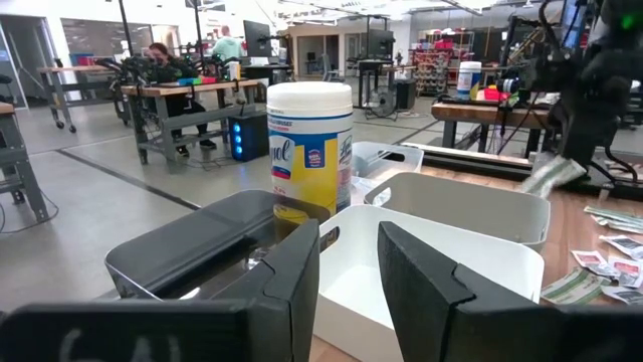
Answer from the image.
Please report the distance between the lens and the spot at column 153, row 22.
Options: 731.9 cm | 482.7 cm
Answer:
482.7 cm
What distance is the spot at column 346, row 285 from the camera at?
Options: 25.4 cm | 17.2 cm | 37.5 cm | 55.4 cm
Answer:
37.5 cm
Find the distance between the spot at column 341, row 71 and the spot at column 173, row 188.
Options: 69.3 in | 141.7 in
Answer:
141.7 in
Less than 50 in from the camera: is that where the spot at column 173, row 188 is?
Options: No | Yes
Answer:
No
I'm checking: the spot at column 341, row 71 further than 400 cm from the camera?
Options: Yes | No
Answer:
Yes
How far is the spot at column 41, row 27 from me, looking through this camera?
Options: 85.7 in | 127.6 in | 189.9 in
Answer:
189.9 in
